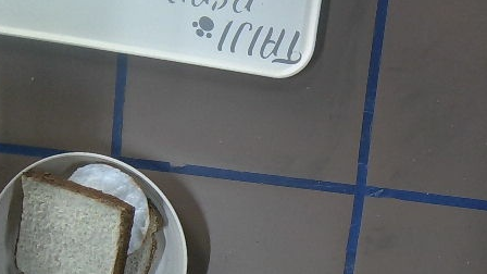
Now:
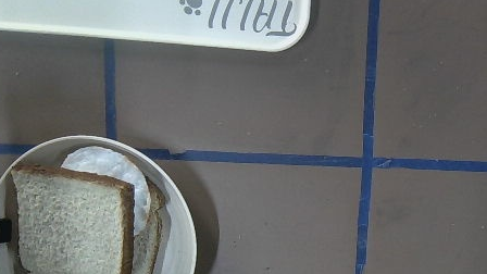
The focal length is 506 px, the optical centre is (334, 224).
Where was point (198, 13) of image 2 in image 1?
[209, 36]
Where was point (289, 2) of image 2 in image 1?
[296, 32]
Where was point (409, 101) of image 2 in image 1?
[404, 135]
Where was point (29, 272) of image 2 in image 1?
[23, 273]
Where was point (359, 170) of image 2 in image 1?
[351, 197]
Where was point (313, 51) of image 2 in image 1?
[316, 80]
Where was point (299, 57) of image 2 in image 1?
[302, 84]
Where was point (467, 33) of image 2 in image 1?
[466, 74]
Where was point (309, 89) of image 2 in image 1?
[309, 116]
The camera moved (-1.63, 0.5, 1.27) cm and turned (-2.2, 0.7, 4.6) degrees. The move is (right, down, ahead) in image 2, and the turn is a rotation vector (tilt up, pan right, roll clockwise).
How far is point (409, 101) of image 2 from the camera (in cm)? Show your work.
In image 1: (404, 135)
Lens distortion: small
Without the rotation = (404, 135) rotated by (2.2, -0.7, -4.6) degrees = (390, 110)
Parallax in x = 390 − 409 = -19 px
Pixels from centre = 390 − 334 = 56 px
Depth = (focal length × move right − pixels from centre × move ahead) / parallax = (506 × (-1.63) − 56 × 1.27) / (-19) = (-824.78 − 71.12) / (-19) = -895.9 / (-19) = 47.2 cm
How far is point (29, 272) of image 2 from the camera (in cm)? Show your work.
In image 1: (23, 273)
Lens distortion: small
Without the rotation = (23, 273) rotated by (2.2, -0.7, -4.6) degrees = (20, 279)
Parallax in x = 20 − 29 = -9 px, too small to triangulate
Depth by eye ≈ 47.6 cm
